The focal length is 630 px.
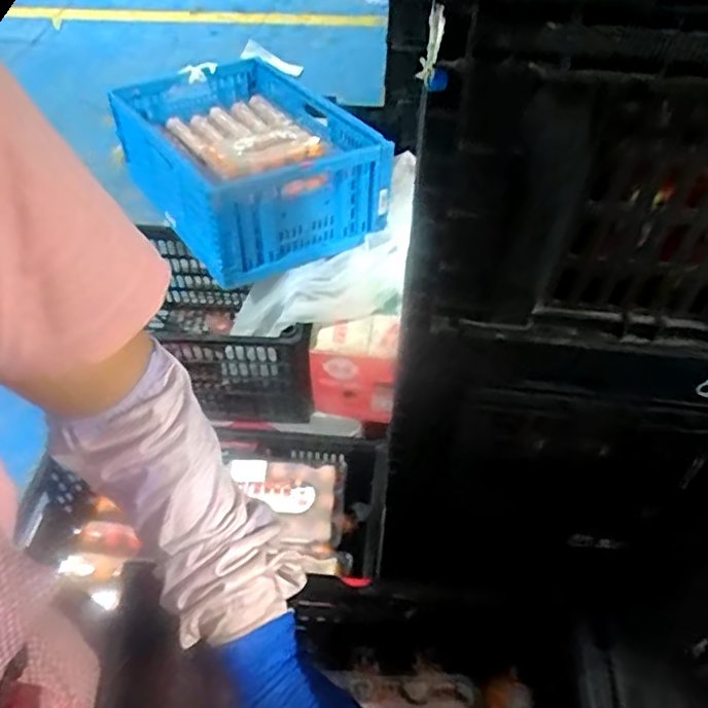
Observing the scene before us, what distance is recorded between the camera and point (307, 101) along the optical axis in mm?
1387

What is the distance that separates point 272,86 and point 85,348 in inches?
50.58

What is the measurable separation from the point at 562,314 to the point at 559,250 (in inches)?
1.66

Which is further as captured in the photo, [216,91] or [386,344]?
[216,91]

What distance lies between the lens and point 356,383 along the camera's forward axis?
1221 millimetres

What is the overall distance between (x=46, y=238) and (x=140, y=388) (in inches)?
6.40

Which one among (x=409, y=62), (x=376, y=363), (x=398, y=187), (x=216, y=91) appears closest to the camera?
(x=376, y=363)

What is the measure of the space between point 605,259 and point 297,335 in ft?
2.865

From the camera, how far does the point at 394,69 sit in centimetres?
202.6

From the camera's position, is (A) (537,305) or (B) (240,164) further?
(B) (240,164)

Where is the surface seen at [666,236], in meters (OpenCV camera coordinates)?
(0.170, -0.064, 0.342)

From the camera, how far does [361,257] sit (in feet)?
4.241

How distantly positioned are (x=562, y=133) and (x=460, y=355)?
5.96 inches

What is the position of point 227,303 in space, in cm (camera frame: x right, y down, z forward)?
(-30.6, -12.3, 152.4)

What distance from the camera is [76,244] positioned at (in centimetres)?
29.8

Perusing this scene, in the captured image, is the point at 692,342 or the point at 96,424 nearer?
the point at 692,342

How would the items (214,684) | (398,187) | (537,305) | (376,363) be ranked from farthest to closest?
(398,187), (376,363), (214,684), (537,305)

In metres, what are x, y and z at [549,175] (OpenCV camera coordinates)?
(0.091, -0.084, 0.295)

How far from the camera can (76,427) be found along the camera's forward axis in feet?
1.406

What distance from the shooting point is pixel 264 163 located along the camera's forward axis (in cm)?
120.0

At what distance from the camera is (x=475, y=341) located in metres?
0.379

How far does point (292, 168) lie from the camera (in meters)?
1.182

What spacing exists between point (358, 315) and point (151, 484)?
2.730 ft
